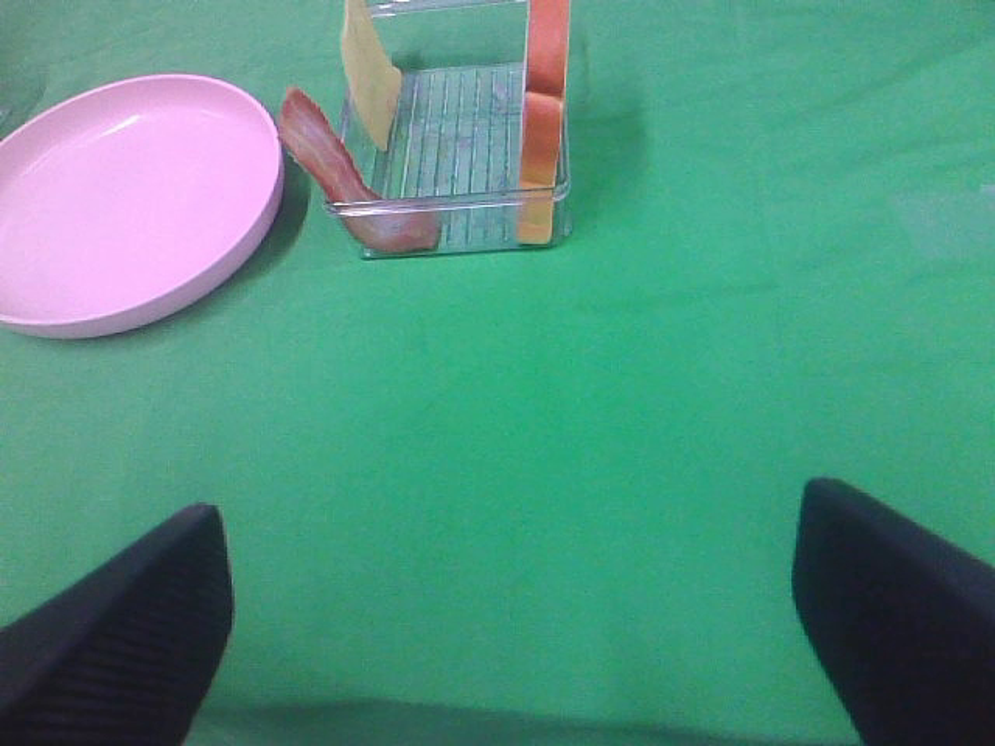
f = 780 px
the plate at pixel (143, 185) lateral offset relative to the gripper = 211mm to the left.
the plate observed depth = 486mm.
